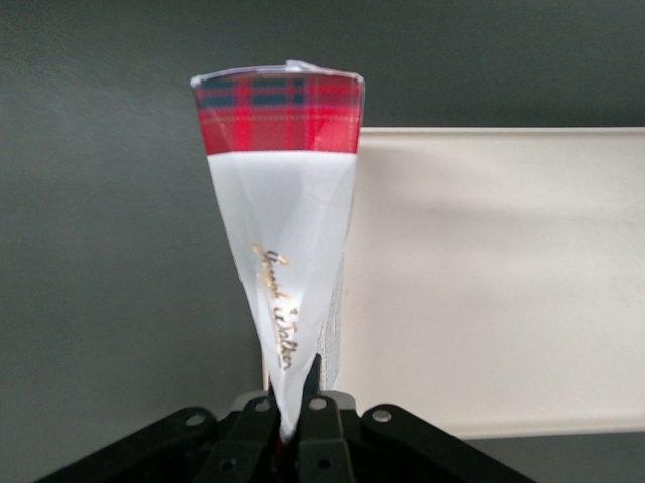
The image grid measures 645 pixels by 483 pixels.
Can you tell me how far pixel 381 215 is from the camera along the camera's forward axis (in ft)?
0.989

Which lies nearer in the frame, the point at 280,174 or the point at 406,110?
the point at 280,174

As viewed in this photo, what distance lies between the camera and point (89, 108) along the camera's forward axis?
0.275 meters

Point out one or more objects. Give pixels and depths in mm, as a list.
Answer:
- red cookie box (279, 201): 111 mm
- tray (484, 282): 317 mm

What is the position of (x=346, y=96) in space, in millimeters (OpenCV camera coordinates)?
(6, -42, 108)

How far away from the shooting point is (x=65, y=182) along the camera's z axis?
0.286m

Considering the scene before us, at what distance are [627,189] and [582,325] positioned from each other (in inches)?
4.59

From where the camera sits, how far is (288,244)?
0.368ft

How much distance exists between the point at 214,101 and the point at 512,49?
25.9 centimetres

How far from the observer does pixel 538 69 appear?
28.4cm

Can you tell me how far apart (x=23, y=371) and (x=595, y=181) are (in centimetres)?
48.4

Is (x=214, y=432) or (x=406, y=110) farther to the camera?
(x=406, y=110)

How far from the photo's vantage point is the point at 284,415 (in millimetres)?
114

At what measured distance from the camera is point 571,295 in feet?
1.061

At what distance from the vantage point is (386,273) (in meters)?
0.312

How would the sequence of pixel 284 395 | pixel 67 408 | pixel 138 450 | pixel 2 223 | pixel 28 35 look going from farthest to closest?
pixel 67 408 → pixel 2 223 → pixel 28 35 → pixel 284 395 → pixel 138 450

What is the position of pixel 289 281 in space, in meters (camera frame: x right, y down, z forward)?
(-0.010, 0.010, 0.113)

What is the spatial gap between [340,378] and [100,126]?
0.883 feet
